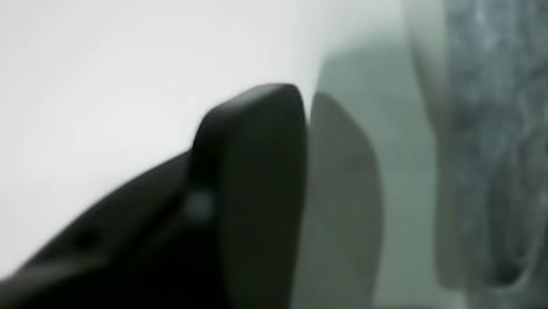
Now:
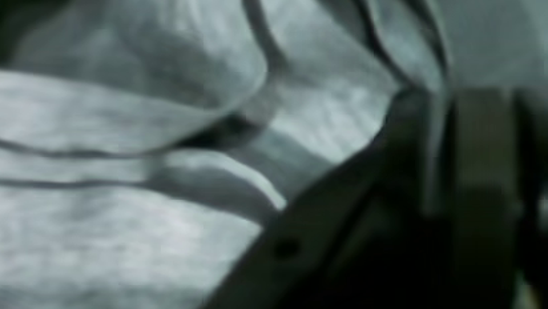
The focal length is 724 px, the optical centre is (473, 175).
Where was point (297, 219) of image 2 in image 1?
on the gripper
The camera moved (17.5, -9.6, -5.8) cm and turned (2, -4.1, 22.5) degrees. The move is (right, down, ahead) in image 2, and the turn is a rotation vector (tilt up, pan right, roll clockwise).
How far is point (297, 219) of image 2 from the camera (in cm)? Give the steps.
In image 1: it moves with the camera, so can't triangulate
Estimated depth ≈ 8.8 cm
